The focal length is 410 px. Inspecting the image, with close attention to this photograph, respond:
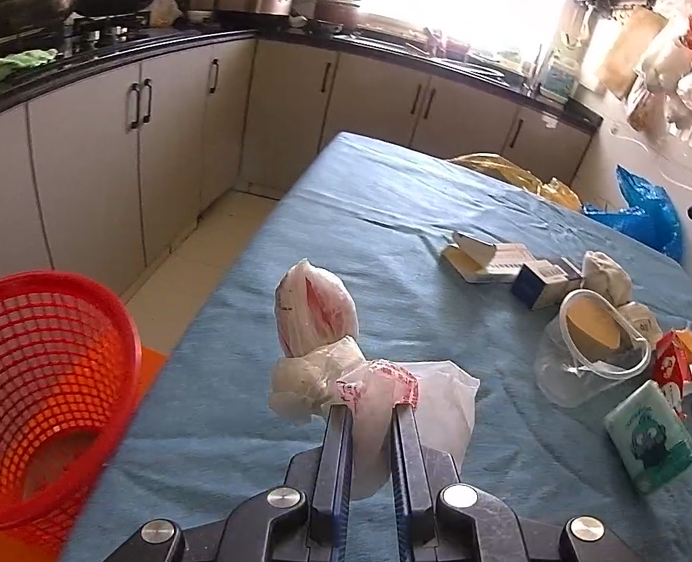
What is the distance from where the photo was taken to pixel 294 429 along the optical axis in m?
0.221

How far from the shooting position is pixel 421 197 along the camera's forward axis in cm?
51.5

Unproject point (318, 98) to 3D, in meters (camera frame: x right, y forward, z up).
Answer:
(-0.122, 1.585, 0.758)

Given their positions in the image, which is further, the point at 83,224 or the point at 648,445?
the point at 83,224

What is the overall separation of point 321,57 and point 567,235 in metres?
1.328

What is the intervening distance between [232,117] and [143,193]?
60.7 cm

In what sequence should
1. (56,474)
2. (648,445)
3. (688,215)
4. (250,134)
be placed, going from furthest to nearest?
(250,134) → (688,215) → (56,474) → (648,445)

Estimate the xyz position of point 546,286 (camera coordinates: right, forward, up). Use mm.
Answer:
(186, 352, -3)

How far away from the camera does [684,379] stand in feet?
0.849

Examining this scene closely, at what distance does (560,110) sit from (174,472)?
173.7 centimetres

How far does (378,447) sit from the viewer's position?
11.2 centimetres

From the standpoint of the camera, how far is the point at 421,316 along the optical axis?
324 millimetres

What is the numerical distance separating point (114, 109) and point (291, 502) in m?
1.073

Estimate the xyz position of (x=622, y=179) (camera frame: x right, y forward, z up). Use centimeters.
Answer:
(78.6, 96.8, 30.9)

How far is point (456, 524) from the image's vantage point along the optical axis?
0.068 m

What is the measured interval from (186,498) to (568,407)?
0.276 metres

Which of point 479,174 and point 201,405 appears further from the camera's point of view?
point 479,174

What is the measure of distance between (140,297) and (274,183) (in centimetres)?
86.0

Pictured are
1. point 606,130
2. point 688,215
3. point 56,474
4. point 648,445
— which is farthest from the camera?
point 606,130

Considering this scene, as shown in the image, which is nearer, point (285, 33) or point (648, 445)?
point (648, 445)

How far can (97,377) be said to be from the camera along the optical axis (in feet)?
1.012

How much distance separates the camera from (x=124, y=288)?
1.169 m

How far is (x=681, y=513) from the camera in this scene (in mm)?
202
